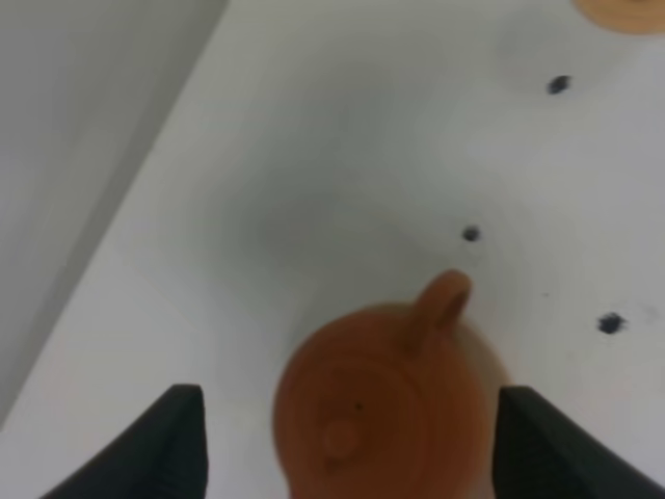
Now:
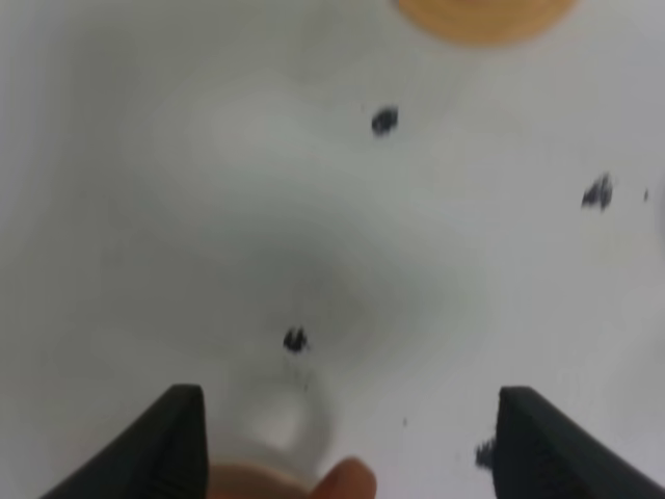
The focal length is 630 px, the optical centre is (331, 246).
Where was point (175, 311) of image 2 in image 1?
[392, 208]
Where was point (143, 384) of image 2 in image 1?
[366, 254]
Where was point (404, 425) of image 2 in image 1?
[545, 301]
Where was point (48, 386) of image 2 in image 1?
[307, 249]
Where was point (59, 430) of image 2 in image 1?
[310, 278]
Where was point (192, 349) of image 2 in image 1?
[400, 235]
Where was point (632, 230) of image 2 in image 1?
out of view
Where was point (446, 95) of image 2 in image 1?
[608, 67]
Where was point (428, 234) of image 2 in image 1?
[581, 167]
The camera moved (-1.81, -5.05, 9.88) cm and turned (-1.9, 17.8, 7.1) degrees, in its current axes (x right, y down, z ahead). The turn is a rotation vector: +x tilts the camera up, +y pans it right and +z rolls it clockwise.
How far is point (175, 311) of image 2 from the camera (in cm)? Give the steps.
Same point in image 1: (392, 208)
Lens distortion: small
With the camera's turn undone = (392, 208) rotated by (1.9, -17.8, -7.1) degrees = (188, 191)
Parallax in y = 191 − 311 = -120 px
Pixels from centre = 191 − 246 = -55 px
Depth = (focal length × move down − pixels from centre × move ahead) / parallax = (630 × (-5.05) − (-55) × 9.88) / (-120) = (-3181.5 − (-543.4)) / (-120) = -2638.1 / (-120) = 22.0 cm
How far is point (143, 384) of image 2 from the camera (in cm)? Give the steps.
Same point in image 1: (366, 254)
Lens distortion: small
With the camera's turn undone = (366, 254) rotated by (1.9, -17.8, -7.1) degrees = (167, 241)
Parallax in y = 241 − 384 = -143 px
Pixels from centre = 241 − 246 = -5 px
Depth = (focal length × move down − pixels from centre × move ahead) / parallax = (630 × (-5.05) − (-5) × 9.88) / (-143) = (-3181.5 − (-49.4)) / (-143) = -3132.1 / (-143) = 21.9 cm
